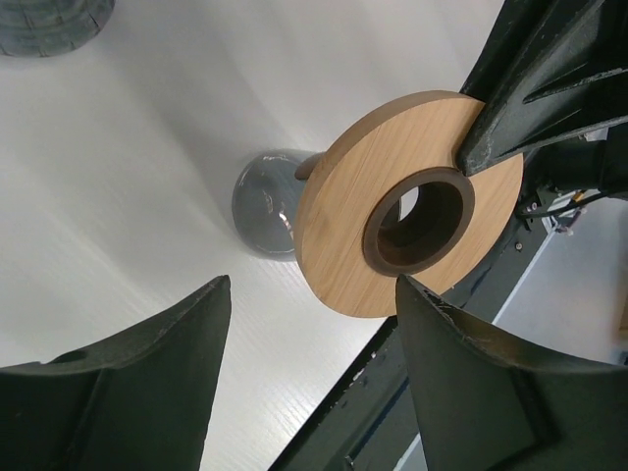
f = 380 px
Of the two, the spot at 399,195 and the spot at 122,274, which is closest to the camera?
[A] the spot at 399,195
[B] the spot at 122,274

[A]

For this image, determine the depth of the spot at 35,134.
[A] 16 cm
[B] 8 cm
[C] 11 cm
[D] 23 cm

[D]

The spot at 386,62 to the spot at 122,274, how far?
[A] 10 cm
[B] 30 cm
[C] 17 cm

[B]

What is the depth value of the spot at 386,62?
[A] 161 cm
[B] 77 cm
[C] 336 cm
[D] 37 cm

[D]

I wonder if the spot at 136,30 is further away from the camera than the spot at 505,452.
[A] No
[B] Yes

[B]

